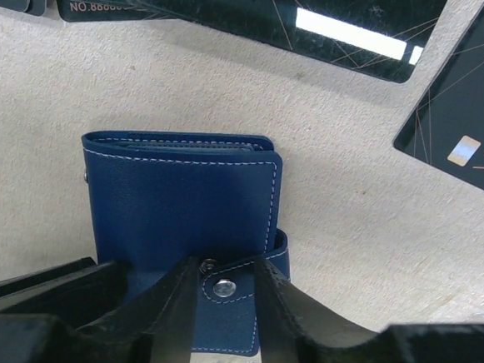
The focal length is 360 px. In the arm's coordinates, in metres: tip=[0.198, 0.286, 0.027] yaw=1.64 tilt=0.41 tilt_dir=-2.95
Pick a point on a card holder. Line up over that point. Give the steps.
Card holder: at (185, 186)
Where the gripper would land: (226, 255)
Error right in the picture ~ -0.016 m
Error up in the picture ~ 0.032 m
Picture right, in the arm's axes = (cos(yaw), sin(yaw)) = (cos(1.64), sin(1.64)) = (-0.069, 0.998)
Picture up, in the arm's axes = (-sin(yaw), cos(yaw)) = (-0.998, -0.069)
Move = error right * picture right + error up * picture up = -0.016 * (-0.069, 0.998) + 0.032 * (-0.998, -0.069) = (-0.031, -0.018) m
New position = tip + move = (0.198, 0.286) + (-0.031, -0.018) = (0.167, 0.268) m
Distance to move = sqrt((-0.031)**2 + (-0.018)**2) = 0.036 m
Lined up to begin with (within 0.02 m)? 0.036 >= 0.02, so no
